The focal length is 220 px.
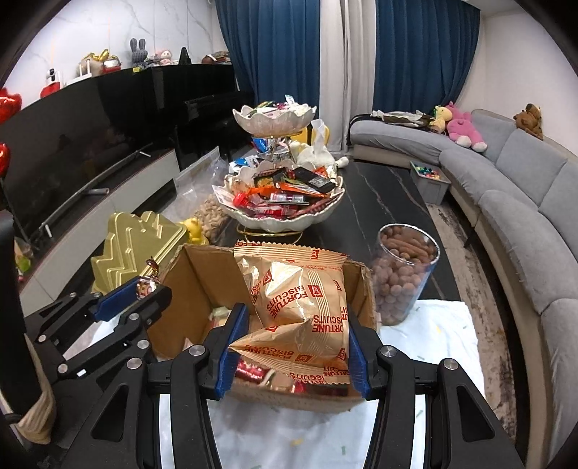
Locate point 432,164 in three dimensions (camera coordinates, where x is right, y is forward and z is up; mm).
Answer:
(1111, 1426, 668)

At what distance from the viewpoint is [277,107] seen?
1.463 ft

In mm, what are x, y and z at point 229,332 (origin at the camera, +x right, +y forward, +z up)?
(-27, 90, -36)

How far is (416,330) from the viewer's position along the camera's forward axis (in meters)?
0.317

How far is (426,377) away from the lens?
0.062m

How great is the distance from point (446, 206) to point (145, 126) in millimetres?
2425

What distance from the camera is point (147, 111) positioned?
1210 mm

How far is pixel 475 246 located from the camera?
1029 mm

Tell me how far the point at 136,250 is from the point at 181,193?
0.198 m

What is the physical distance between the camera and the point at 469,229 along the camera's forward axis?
1158 millimetres

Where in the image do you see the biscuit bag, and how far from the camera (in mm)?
[300,307], 90 mm

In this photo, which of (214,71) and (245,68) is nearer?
(214,71)

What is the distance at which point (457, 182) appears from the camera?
111.8 cm

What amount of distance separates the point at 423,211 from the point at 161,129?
1796 mm

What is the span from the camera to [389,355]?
71mm

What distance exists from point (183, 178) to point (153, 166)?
43.43 inches

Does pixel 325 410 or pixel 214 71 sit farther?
pixel 214 71

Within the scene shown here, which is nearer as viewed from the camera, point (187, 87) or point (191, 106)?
point (191, 106)
